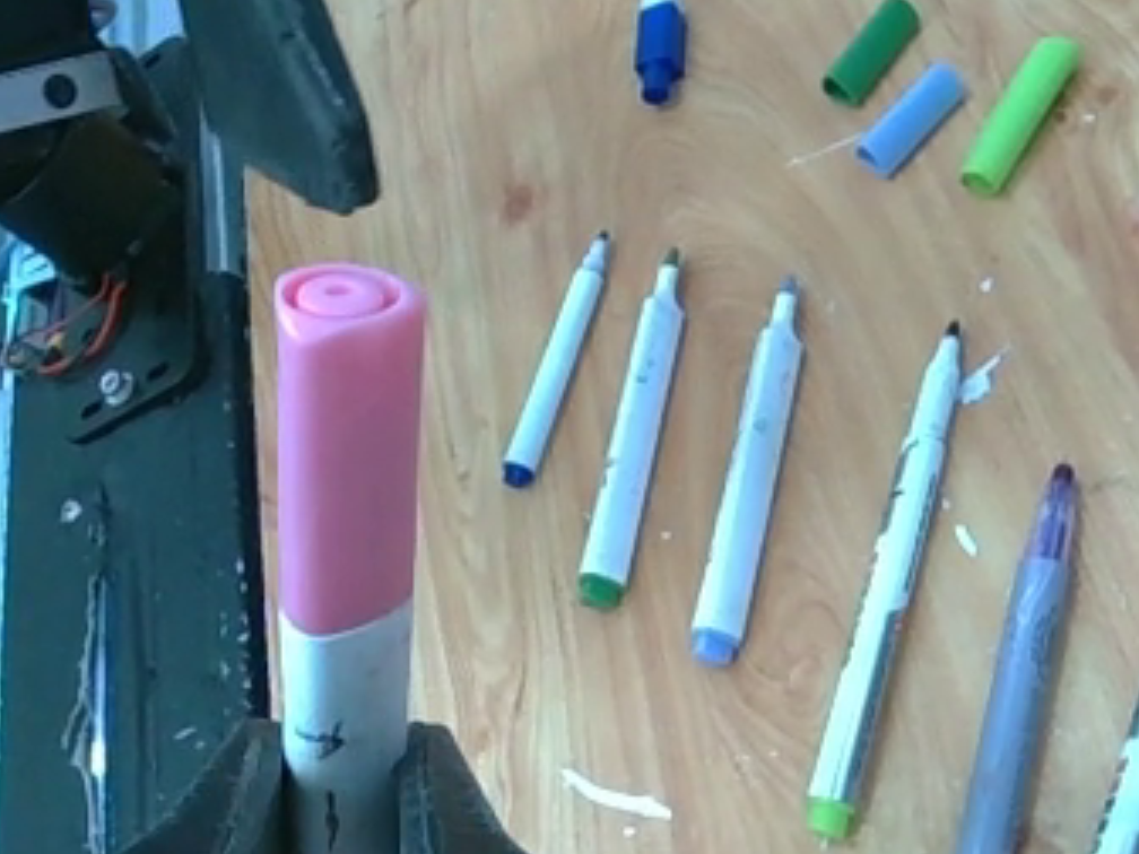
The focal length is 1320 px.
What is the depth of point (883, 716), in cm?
31.0
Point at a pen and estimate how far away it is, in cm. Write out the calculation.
Location: (862, 686)
Edges: (824, 834), (952, 324)
Size in pixels = sqrt((952 - 824)^2 + (834 - 324)^2) = 526 px
Physical size ≈ 13.2 cm
Distance = focal length * physical size / size in pixels = 1320 * 13.2 / 526 = 33.1 cm
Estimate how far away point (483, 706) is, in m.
0.376
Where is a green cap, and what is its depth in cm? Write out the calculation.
Location: (1049, 66)
Edges: (971, 191), (1066, 39)
Size in pixels = sqrt((1066 - 971)^2 + (191 - 39)^2) = 179 px
Physical size ≈ 4.6 cm
Distance = focal length * physical size / size in pixels = 1320 * 4.6 / 179 = 33.9 cm
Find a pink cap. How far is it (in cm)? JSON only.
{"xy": [350, 320], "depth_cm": 10.0}
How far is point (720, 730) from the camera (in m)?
0.332
